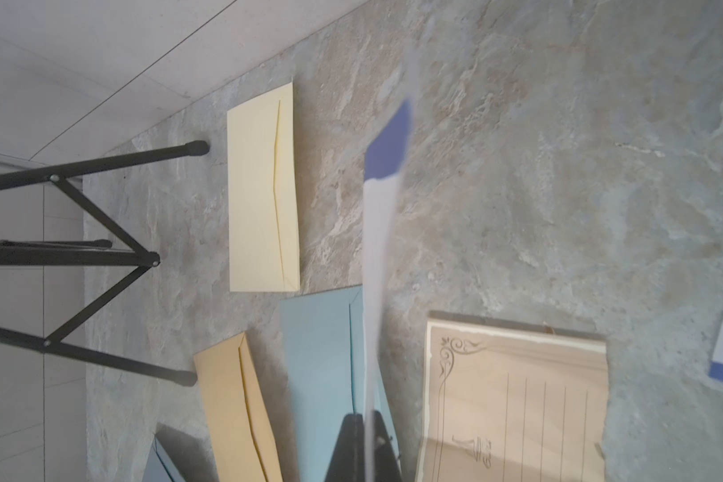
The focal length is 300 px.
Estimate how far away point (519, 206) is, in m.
0.232
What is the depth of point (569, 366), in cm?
21.2
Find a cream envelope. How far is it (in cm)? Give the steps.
Pixel: (262, 193)
Edges: (260, 95), (265, 291)
Size in pixels = sqrt((265 - 260)**2 + (291 - 95)**2) = 196 px
Real size ~ 22.3 cm
Distance from the camera = focal length * real size / size in pixels = 300 * 22.3 / 196 = 34.1 cm
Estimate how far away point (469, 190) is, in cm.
25.0
